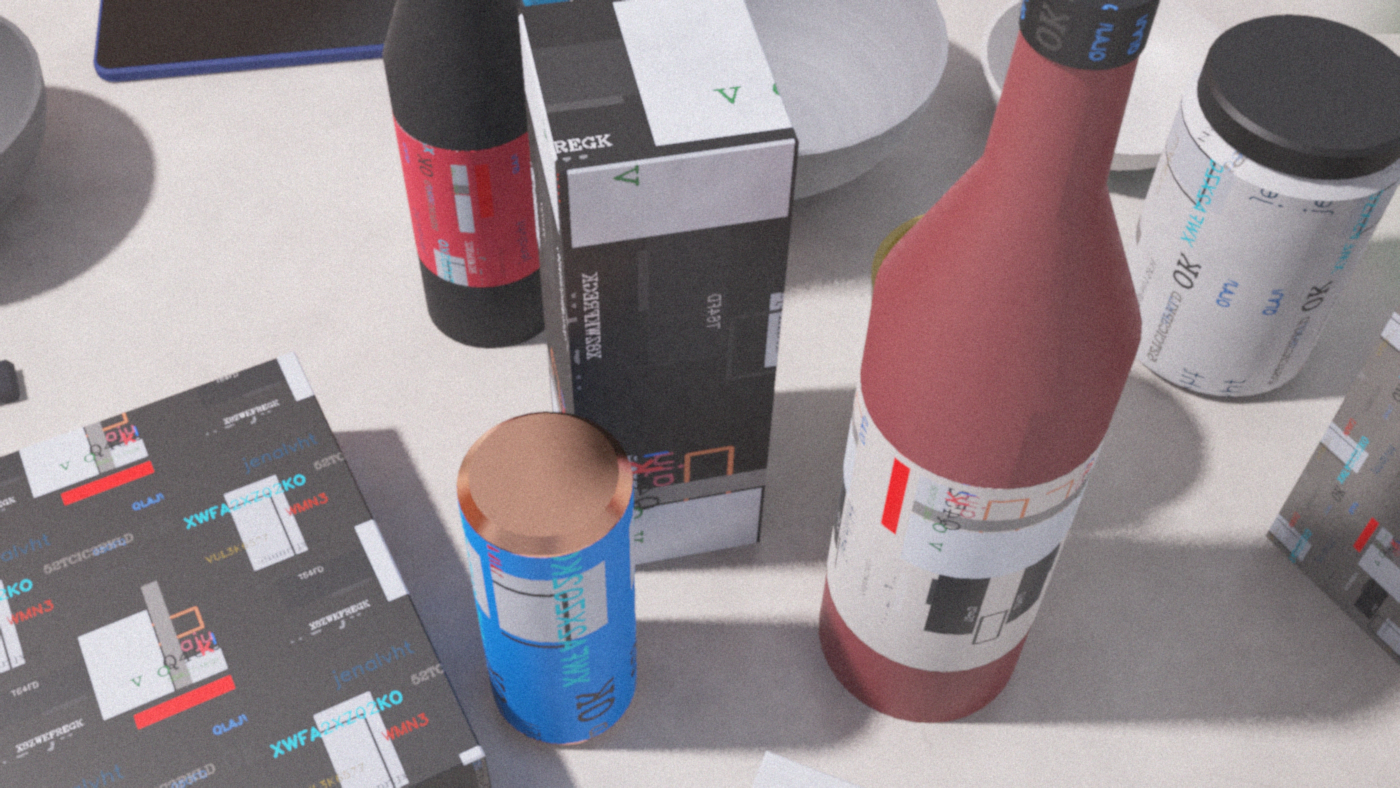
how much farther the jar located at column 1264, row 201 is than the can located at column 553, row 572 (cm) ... 11.0
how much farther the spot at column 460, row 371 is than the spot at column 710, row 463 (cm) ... 10.1
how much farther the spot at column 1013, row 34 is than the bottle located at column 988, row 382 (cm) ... 36.0
